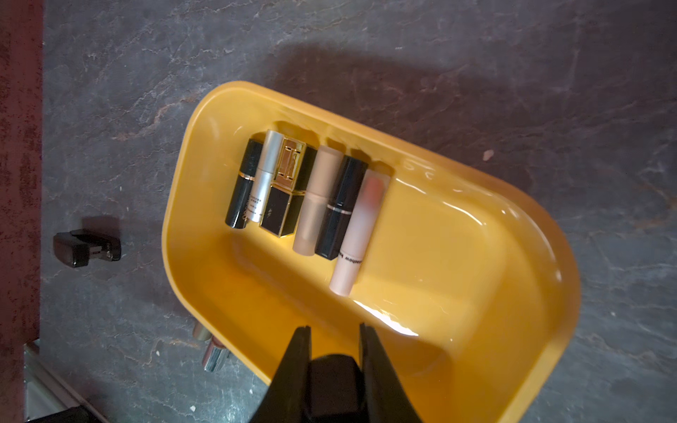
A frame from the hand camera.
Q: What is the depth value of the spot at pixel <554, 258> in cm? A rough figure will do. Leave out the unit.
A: 10
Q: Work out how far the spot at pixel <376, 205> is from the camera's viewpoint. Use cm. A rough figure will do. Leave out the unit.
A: 17
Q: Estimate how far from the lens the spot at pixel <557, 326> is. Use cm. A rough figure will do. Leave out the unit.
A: 10
